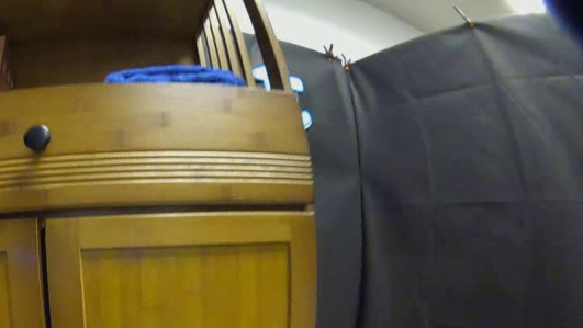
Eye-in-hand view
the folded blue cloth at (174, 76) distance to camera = 44.8 cm
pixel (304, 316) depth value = 34.2 cm
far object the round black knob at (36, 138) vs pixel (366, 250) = pixel (366, 250)
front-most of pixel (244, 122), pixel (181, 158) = pixel (181, 158)
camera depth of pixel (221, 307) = 30.0 cm
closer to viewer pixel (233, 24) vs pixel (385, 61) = pixel (233, 24)
